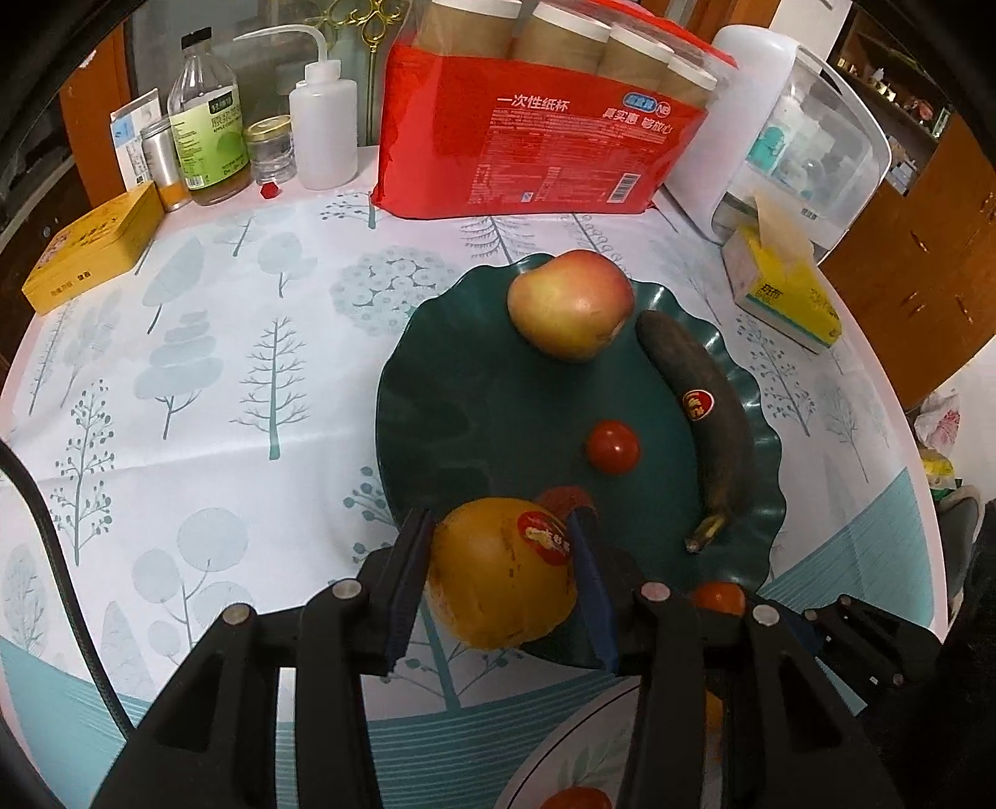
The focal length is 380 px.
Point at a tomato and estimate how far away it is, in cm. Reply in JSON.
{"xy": [614, 445], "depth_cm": 17.6}
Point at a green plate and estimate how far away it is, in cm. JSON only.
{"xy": [479, 414], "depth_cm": 19.9}
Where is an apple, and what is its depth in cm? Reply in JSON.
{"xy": [572, 304], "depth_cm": 17.9}
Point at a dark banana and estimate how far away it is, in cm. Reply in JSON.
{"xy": [703, 391], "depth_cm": 20.3}
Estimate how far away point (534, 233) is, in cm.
29.4
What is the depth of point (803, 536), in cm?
20.7
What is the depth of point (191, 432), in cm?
16.8
